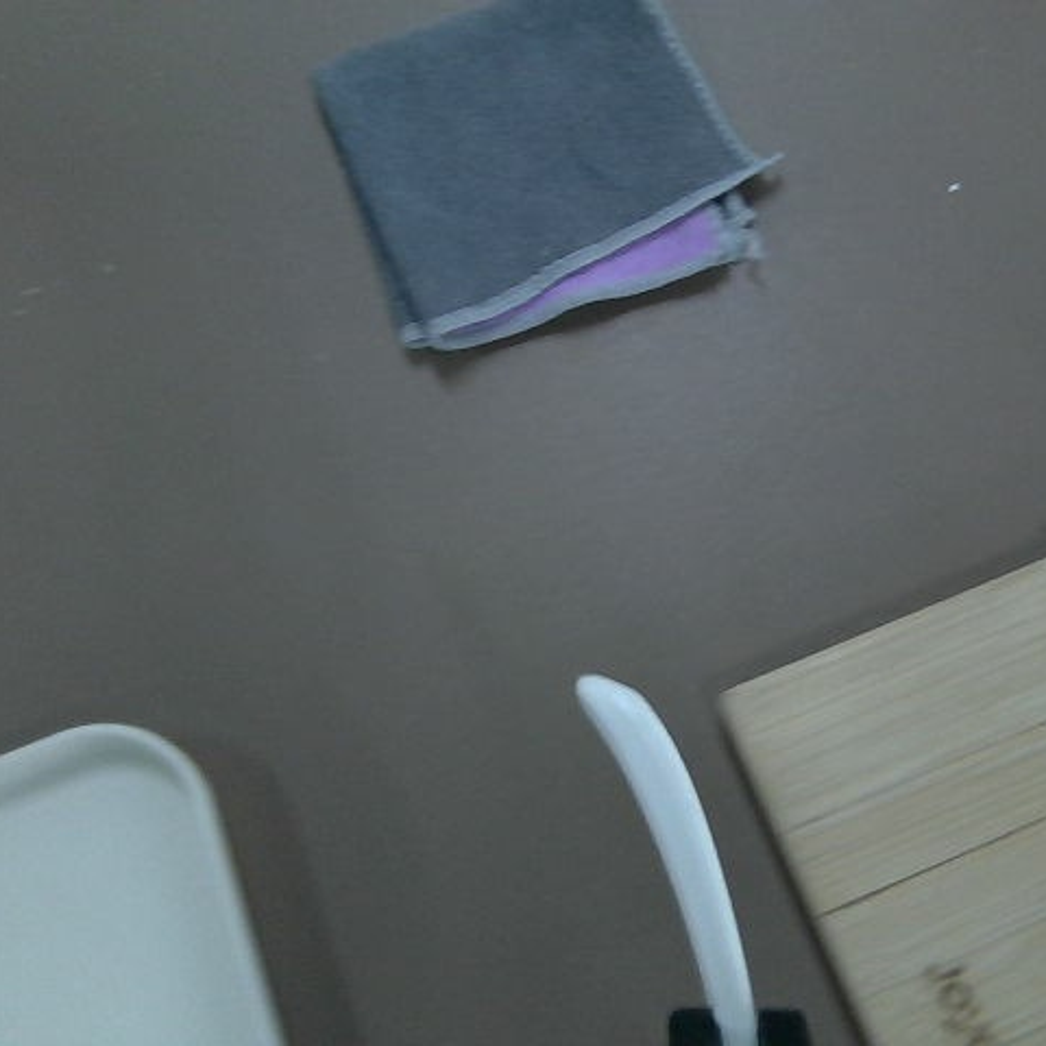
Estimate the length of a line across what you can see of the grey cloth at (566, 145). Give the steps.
True size ≈ 12.5 cm
Opposite edges: (364, 216), (710, 95)
Apparent size = √((710 − 364)² + (216 − 95)²) = 367 px
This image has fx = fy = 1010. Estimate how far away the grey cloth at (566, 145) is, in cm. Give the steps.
Depth = focal length × true size ÷ apparent size = 1010 × 12.5 ÷ 367 = 34.4 cm
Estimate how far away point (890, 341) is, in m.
0.33
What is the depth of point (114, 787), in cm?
29.2
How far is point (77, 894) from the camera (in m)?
0.28
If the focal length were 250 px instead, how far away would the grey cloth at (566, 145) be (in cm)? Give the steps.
Depth = focal length × true size ÷ apparent size = 250 × 12.5 ÷ 367 = 8.5 cm
